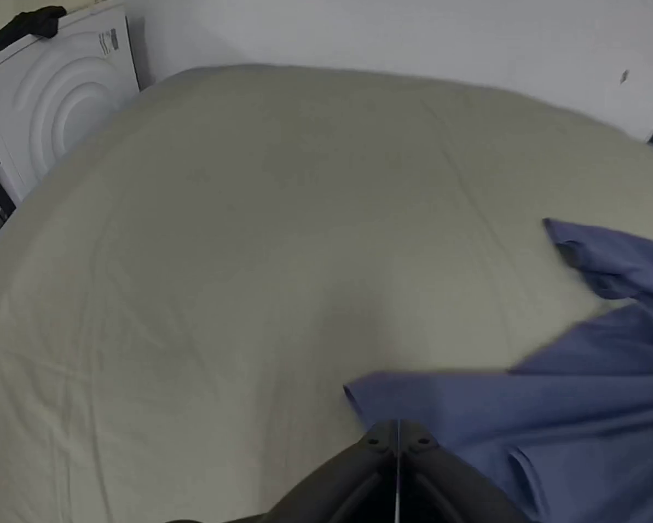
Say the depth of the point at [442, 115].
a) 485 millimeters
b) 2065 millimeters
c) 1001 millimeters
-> a
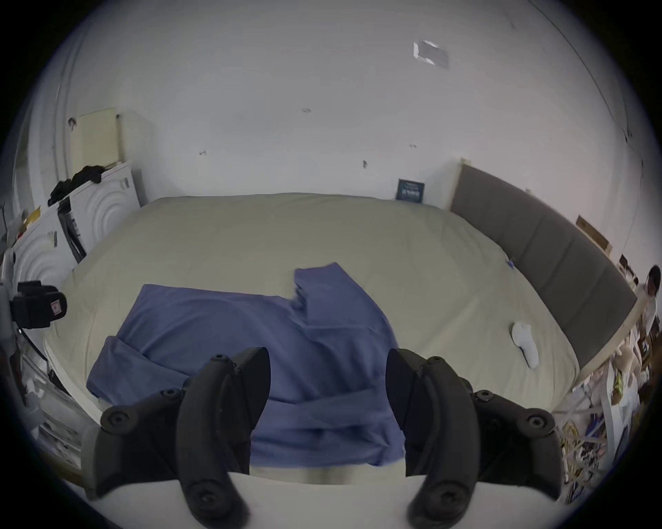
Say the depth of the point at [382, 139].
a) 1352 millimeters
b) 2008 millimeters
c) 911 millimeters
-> c
